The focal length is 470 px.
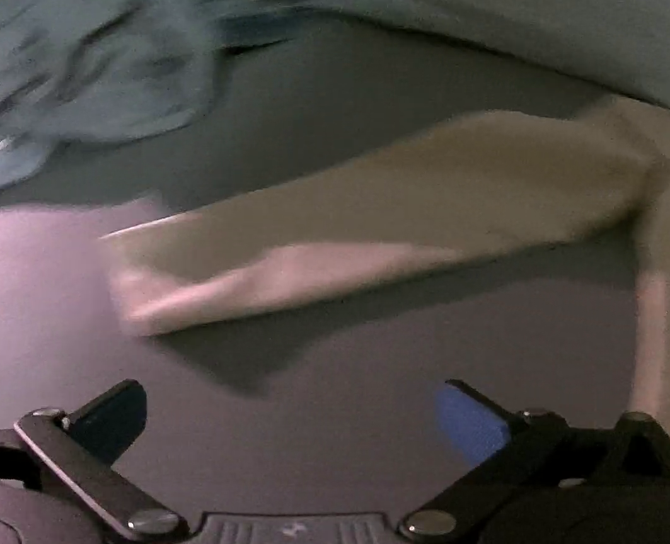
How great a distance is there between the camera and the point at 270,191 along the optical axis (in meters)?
0.286

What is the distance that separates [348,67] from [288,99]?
0.252ft

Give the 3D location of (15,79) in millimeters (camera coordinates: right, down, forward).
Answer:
(-234, -143, 271)

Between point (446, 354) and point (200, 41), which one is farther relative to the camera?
point (200, 41)

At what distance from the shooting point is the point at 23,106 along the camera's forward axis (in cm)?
28.5

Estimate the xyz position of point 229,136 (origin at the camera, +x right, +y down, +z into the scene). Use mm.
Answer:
(-75, -98, 325)

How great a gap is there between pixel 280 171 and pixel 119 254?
0.115 m

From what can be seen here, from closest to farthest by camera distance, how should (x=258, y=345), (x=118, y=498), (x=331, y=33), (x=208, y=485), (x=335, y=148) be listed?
(x=118, y=498), (x=208, y=485), (x=258, y=345), (x=335, y=148), (x=331, y=33)

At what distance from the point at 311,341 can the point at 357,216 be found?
0.279 ft

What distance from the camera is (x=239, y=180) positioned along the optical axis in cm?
29.5

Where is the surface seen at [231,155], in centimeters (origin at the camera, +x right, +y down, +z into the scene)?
(-7.0, -8.0, 31.0)

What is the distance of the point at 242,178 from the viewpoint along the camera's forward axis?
0.971 feet

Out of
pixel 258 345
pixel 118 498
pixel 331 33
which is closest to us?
pixel 118 498

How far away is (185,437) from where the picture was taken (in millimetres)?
193

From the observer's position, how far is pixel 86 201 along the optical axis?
0.932ft

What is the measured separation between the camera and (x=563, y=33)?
0.394 metres

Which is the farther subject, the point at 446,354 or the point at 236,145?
the point at 236,145

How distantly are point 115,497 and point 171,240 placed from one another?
0.214 m

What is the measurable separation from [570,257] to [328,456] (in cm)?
18.1

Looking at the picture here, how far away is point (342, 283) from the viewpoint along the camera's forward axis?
0.796ft

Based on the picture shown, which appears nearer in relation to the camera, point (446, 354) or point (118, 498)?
point (118, 498)

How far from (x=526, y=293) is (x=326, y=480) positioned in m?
0.143

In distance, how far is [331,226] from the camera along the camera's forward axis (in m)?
0.269
